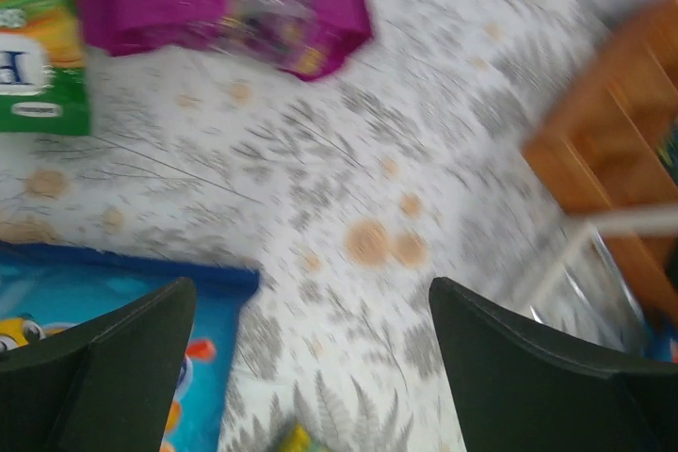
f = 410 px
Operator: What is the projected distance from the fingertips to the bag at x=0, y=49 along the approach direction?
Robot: About 15.2cm
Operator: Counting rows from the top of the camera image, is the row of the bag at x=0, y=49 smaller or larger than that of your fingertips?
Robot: Smaller
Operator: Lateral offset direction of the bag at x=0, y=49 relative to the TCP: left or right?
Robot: Left
